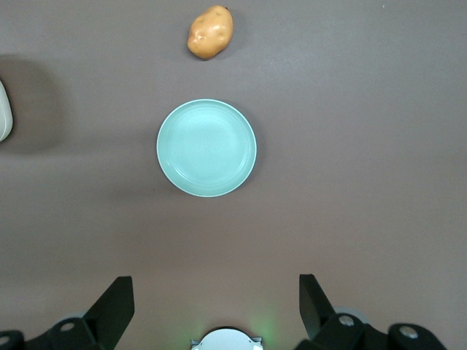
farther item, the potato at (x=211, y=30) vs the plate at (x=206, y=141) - The plate
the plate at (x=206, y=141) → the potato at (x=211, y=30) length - 20.2 cm
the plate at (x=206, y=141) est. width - 19.9 cm
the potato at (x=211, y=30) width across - 9.1 cm
